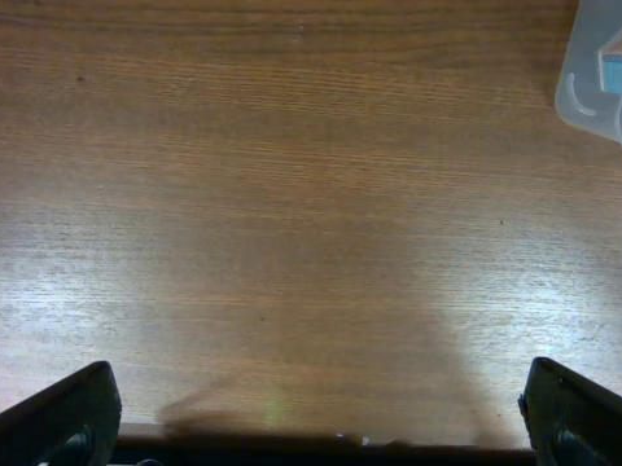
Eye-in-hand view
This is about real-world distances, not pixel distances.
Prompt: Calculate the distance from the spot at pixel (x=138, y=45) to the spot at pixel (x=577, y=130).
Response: 27.1 cm.

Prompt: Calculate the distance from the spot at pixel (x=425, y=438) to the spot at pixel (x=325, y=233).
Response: 20.9 cm.

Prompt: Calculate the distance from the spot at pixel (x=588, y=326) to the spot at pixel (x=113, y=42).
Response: 37.8 cm.

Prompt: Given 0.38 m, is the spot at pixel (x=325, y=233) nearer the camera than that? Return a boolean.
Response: True

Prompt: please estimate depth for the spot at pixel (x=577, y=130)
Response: 25.6 cm.

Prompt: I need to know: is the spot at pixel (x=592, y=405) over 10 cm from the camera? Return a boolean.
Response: False

